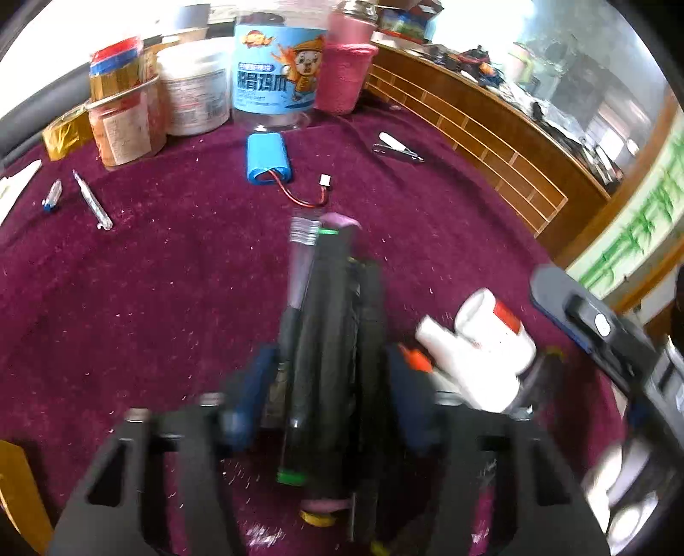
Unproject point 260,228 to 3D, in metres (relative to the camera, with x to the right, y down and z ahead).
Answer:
(-0.048, -0.037, 0.176)

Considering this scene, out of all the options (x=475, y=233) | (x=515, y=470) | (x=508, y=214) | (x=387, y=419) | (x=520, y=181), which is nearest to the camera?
(x=515, y=470)

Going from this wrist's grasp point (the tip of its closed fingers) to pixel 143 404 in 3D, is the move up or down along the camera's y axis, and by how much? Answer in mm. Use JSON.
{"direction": "down", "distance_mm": 28}

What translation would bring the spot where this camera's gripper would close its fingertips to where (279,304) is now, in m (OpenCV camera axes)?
(-0.028, -0.022, 0.017)

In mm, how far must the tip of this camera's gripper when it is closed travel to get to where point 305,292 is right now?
32

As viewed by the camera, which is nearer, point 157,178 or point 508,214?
point 157,178

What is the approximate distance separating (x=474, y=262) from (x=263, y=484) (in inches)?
8.62

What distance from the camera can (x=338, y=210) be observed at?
0.653 feet

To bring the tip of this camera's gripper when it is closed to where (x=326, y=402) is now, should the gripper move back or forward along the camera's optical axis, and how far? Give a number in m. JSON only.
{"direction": "back", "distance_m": 0.034}

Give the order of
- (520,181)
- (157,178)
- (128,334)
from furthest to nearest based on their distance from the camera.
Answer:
(520,181)
(157,178)
(128,334)

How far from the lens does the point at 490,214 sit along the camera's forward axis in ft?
0.795

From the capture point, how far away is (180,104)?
0.193 m

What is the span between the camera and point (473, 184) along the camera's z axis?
0.259m

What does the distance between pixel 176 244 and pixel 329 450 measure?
0.501 feet

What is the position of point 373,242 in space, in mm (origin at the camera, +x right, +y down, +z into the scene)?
(32, -28, 188)

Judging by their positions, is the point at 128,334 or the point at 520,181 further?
the point at 520,181

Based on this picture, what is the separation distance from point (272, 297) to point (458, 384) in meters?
0.116

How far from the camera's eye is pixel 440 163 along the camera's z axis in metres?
0.271

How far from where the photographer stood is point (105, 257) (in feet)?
0.450

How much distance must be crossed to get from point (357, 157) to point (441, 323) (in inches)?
7.22

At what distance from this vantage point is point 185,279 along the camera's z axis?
14.4 centimetres

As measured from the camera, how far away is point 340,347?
0.111m

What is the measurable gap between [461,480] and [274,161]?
224 mm

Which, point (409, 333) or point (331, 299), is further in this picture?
point (409, 333)

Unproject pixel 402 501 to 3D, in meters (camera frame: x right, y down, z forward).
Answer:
(0.038, 0.113, 0.098)

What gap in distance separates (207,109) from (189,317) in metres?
0.225

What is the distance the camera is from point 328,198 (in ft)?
0.672
